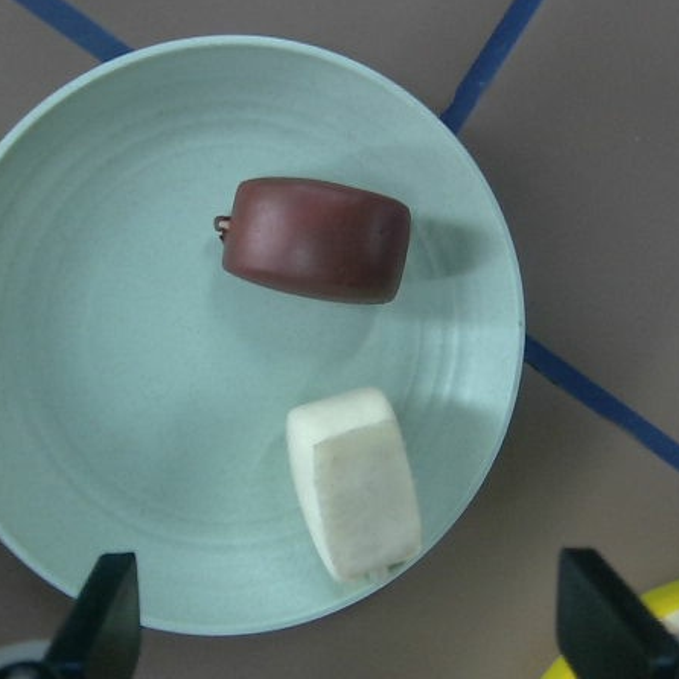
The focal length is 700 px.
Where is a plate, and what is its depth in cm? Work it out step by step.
Position in the image: (117, 381)
Opposite edges: (225, 37), (225, 634)
Apparent size = 634 - 37 = 597 px
Actual size ≈ 19.6 cm
Depth = focal length × actual size / apparent size = 700 × 19.6 / 597 = 23.0 cm
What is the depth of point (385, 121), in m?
0.242
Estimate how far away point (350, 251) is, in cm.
22.0
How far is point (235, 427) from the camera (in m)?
0.255
